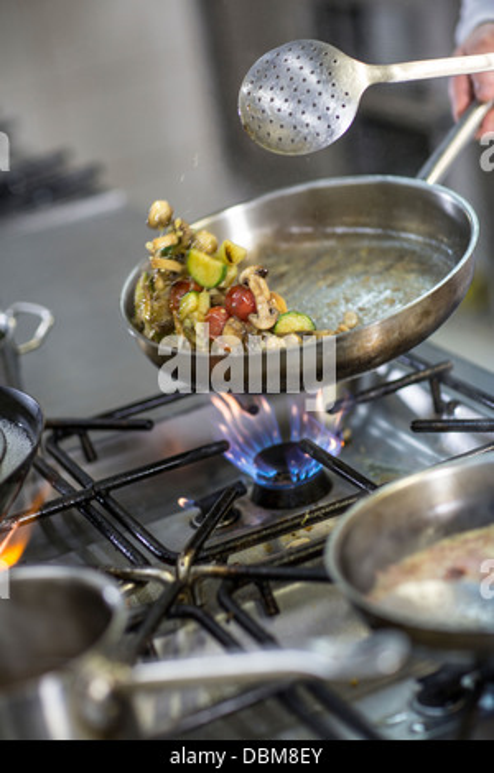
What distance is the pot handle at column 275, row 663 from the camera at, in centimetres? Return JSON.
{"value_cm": 92.1}
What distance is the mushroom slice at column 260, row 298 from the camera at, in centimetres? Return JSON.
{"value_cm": 130.2}
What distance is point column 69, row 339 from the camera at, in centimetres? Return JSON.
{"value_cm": 175.2}
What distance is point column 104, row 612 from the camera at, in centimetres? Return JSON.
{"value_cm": 99.4}
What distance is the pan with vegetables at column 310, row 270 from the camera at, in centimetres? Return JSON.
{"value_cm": 145.9}
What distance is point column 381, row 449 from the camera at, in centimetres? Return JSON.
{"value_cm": 135.5}
